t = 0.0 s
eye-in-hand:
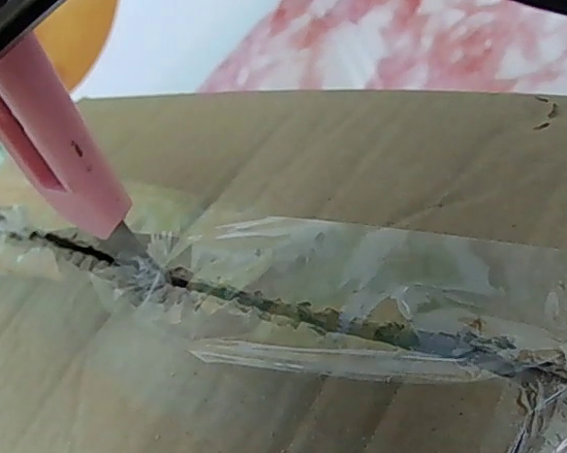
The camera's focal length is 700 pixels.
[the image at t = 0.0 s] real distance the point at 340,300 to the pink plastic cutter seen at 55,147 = 58 millimetres
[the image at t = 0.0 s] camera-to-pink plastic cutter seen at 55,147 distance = 120 millimetres
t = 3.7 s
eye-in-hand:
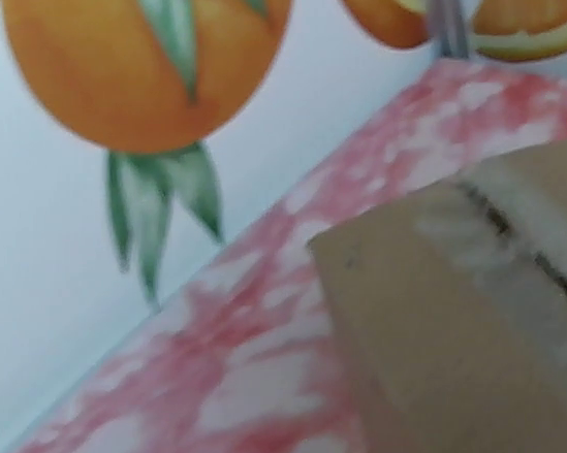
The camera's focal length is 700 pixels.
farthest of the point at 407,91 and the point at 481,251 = the point at 407,91
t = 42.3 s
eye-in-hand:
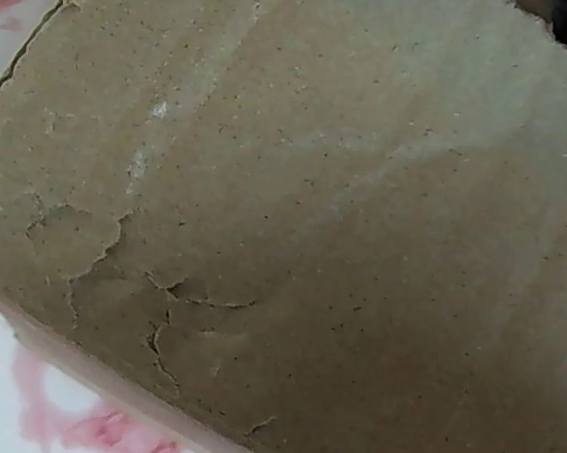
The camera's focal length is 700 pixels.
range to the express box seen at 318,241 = 80 millimetres
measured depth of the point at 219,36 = 78 millimetres
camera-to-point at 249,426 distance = 79 millimetres
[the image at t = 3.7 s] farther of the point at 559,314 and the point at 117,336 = the point at 117,336
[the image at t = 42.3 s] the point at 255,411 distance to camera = 79 millimetres
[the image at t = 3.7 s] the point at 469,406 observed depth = 196 millimetres
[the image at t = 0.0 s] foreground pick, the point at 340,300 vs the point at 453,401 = the point at 453,401
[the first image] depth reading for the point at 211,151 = 175 millimetres
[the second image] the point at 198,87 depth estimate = 536 millimetres
